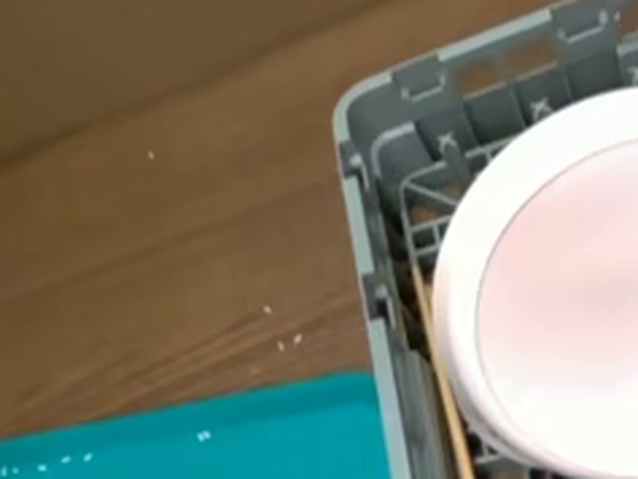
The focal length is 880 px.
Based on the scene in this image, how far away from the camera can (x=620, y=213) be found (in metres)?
0.36

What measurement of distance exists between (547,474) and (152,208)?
38.6cm

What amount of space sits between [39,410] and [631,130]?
1.549 ft

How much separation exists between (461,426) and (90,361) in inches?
11.97

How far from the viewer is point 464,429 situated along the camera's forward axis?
18.77 inches

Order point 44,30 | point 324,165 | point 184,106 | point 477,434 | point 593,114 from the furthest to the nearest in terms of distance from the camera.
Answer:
1. point 184,106
2. point 44,30
3. point 324,165
4. point 477,434
5. point 593,114

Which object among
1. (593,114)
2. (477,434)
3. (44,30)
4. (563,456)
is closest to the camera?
(593,114)

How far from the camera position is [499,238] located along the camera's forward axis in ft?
1.20

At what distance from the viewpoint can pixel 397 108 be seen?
1.792 feet

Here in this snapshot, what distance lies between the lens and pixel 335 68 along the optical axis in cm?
70.6

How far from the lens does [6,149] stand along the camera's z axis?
2.659ft

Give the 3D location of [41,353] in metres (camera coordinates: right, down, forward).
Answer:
(-0.219, 0.090, 0.672)

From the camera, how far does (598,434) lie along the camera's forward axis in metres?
0.39

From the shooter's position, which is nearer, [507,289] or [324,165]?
[507,289]

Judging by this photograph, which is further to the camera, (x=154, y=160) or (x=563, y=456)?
(x=154, y=160)

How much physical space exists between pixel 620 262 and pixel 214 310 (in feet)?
1.07

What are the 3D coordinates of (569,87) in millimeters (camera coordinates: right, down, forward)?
(150, -91, 547)

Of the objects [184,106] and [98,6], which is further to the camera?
[184,106]

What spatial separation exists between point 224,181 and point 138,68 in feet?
0.47

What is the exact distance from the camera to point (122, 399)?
2.016ft

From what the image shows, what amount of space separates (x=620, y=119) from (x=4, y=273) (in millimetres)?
550

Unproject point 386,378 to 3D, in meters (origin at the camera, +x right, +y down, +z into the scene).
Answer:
(0.032, 0.068, 0.426)

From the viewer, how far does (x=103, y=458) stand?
59.0 cm
